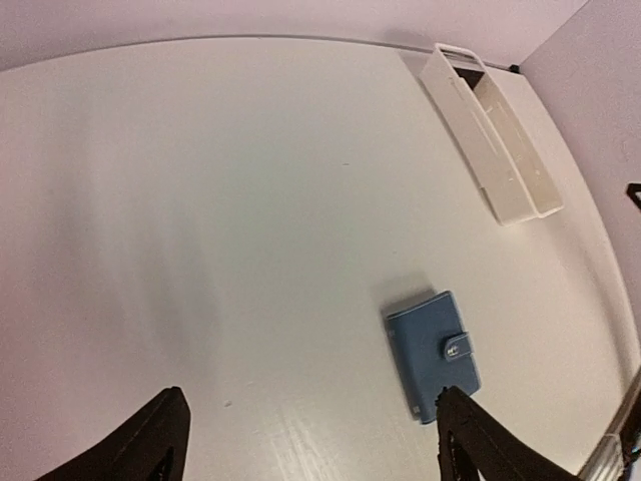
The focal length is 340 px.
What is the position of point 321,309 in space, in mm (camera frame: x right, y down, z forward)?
(8, 61, 277)

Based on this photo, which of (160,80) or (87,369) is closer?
(87,369)

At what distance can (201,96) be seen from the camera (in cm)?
31.3

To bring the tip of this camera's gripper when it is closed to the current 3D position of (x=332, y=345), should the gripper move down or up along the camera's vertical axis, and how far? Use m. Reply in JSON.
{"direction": "down", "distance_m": 0.037}

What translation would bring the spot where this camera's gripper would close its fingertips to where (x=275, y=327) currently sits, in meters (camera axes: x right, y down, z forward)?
(-0.027, 0.019, 0.166)

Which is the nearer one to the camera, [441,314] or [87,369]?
[87,369]

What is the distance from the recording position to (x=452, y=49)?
41.2 cm

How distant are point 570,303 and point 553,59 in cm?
56.0

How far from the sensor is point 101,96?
0.276 metres

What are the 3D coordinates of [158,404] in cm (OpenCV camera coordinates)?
(-4.2, 4.6, 7.9)

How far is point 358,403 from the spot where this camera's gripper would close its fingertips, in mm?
189

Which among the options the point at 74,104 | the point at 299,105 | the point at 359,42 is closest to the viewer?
the point at 74,104

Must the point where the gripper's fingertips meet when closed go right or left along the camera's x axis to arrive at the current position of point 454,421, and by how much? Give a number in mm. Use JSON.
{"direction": "right", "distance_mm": 40}

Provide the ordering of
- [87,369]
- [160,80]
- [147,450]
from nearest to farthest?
[147,450] < [87,369] < [160,80]

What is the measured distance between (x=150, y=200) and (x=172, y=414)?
0.700 feet

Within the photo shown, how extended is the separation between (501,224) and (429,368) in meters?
0.226

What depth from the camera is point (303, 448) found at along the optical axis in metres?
0.230

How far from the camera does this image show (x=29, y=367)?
7.10 inches

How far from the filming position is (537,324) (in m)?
0.363

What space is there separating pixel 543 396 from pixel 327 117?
0.430m

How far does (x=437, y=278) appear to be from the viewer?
0.329 meters

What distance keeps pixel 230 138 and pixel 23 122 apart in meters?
0.217

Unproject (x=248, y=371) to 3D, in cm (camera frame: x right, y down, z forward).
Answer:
(-4.6, 10.2, 24.0)

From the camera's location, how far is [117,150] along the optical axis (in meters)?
0.264

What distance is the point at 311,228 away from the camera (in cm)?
30.1

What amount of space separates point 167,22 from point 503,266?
49.1 centimetres

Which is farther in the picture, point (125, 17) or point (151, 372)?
point (125, 17)
